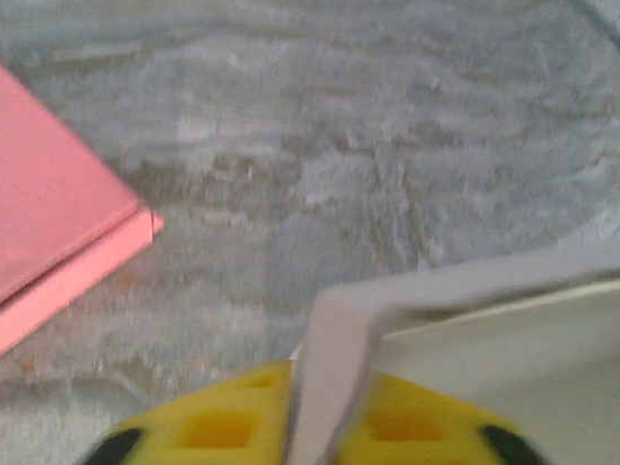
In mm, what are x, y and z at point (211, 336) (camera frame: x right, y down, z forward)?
(-43, 45, 193)

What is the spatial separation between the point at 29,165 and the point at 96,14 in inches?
5.68

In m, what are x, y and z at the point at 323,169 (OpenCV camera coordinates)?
(0.008, -0.036, 0.253)

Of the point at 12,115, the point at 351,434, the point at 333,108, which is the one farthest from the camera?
the point at 333,108

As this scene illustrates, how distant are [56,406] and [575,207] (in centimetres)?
31.1

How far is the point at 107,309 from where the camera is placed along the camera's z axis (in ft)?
0.613

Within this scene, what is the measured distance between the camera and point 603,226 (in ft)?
0.950

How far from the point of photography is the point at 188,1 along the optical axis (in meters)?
0.294

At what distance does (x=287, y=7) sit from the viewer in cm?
31.8

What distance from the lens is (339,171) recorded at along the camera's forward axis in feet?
0.836

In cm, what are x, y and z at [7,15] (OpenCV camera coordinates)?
(-17.8, -12.8, 24.9)

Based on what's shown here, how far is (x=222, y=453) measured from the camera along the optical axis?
59 mm

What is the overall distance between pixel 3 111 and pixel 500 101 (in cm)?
31.3

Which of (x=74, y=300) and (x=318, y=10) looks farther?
(x=318, y=10)

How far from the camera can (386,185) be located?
0.259 meters

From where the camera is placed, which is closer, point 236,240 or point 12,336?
point 12,336

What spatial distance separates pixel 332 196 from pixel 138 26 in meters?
0.166

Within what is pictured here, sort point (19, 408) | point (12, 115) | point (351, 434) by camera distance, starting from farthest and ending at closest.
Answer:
point (12, 115) > point (19, 408) > point (351, 434)

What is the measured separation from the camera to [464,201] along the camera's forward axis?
26.9 cm

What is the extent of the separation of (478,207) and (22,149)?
0.240 metres

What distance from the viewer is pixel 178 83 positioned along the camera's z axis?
10.11 inches

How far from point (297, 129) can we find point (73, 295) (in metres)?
0.151

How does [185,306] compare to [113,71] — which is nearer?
[185,306]
